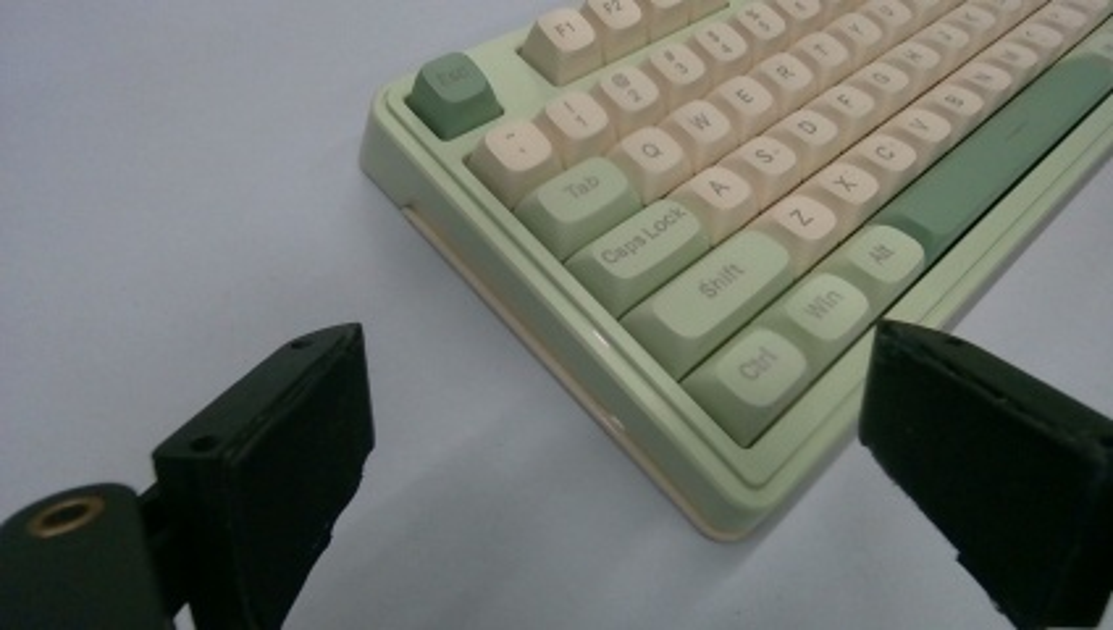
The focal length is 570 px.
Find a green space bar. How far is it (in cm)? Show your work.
Location: (941, 203)
Edges: (979, 128), (1023, 174)
Size in pixels = √((1023 - 979)² + (174 - 128)²) = 64 px
Real size ≈ 1.7 cm
Depth = focal length · real size / size in pixels = 570 · 1.7 / 64 = 15.1 cm
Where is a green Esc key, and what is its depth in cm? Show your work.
Location: (452, 103)
Edges: (431, 60), (467, 130)
Size in pixels = √((467 - 431)² + (130 - 60)²) = 79 px
Real size ≈ 2.0 cm
Depth = focal length · real size / size in pixels = 570 · 2.0 / 79 = 14.4 cm
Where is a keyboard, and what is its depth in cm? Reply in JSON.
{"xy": [712, 179], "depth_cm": 14.2}
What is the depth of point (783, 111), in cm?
16.3
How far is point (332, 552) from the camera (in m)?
0.12
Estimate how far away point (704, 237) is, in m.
0.13
